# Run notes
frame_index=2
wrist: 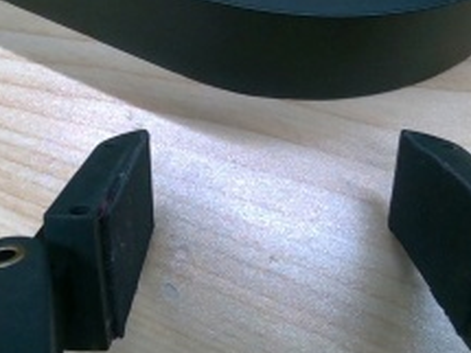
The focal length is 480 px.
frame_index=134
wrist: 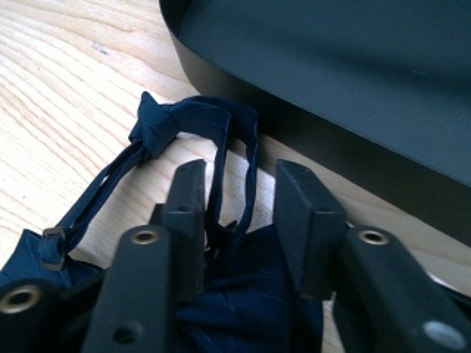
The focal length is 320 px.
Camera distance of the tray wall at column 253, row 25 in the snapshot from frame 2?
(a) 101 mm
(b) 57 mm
a
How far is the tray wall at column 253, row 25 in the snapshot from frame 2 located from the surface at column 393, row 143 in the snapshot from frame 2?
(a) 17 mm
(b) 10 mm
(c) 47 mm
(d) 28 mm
c
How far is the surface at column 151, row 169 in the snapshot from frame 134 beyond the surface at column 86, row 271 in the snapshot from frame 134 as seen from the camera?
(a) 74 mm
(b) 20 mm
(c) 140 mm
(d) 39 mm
d
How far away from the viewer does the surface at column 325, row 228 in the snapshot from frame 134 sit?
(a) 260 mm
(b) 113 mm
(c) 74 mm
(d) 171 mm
c
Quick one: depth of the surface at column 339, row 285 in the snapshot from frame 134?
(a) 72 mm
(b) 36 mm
a
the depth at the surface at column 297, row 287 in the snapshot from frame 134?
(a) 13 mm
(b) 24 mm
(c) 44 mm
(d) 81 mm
d
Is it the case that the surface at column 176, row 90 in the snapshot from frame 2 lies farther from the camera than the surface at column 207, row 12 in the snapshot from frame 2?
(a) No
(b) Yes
b
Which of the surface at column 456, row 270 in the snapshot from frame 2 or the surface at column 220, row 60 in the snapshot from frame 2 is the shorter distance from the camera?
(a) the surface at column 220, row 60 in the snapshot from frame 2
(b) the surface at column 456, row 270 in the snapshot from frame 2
b
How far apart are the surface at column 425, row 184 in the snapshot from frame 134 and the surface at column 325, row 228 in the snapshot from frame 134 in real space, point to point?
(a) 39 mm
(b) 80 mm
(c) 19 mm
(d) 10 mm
a
